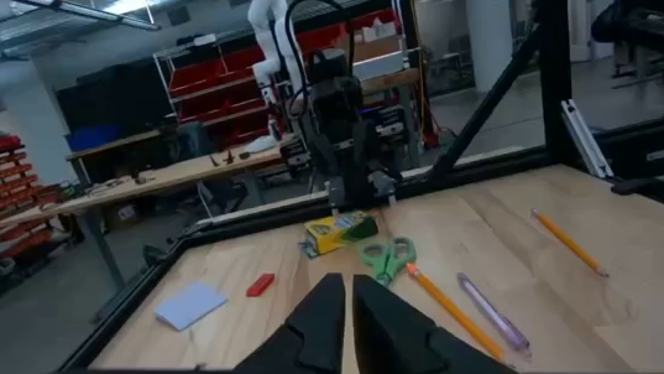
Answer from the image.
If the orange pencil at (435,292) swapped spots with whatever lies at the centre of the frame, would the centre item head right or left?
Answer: right
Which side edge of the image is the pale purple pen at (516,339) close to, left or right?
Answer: right
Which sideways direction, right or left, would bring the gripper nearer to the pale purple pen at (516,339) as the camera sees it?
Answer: right
